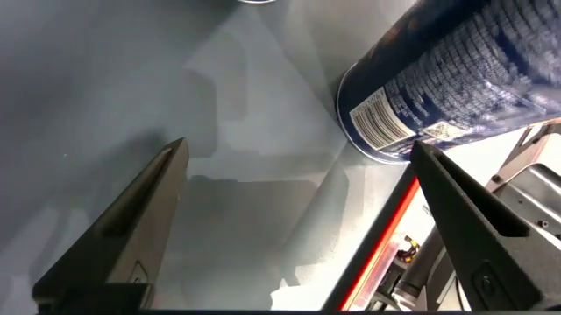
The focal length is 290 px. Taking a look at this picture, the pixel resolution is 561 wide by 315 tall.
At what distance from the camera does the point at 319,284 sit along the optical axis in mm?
145

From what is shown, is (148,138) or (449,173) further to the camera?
(148,138)

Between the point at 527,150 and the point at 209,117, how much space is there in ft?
1.376

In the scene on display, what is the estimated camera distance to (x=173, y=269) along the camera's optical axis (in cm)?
13.5

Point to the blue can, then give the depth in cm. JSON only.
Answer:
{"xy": [438, 79], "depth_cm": 10.3}

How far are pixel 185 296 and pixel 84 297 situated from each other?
0.259 ft

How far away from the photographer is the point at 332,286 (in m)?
0.146

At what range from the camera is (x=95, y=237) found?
77 millimetres

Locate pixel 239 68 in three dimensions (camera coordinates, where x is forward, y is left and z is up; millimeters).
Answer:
(160, 22, 52)

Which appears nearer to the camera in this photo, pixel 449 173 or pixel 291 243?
pixel 449 173

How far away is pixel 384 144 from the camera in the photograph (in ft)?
0.481

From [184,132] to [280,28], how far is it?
8.1cm

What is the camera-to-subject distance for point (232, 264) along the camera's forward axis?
0.139m

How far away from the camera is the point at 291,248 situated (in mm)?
145

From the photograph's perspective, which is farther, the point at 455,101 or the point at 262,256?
the point at 262,256

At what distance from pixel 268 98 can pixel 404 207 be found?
0.320 feet

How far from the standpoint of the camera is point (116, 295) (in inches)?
2.45

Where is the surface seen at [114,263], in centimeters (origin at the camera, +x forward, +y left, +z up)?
(7.1, 4.1, -2.5)
